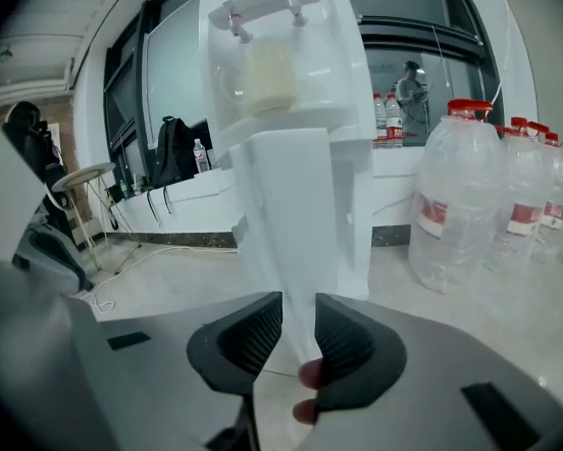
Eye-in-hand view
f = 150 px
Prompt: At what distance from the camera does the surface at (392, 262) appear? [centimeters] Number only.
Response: 46.3

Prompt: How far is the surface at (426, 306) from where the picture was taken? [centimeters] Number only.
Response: 28.3

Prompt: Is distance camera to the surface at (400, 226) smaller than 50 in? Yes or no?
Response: Yes

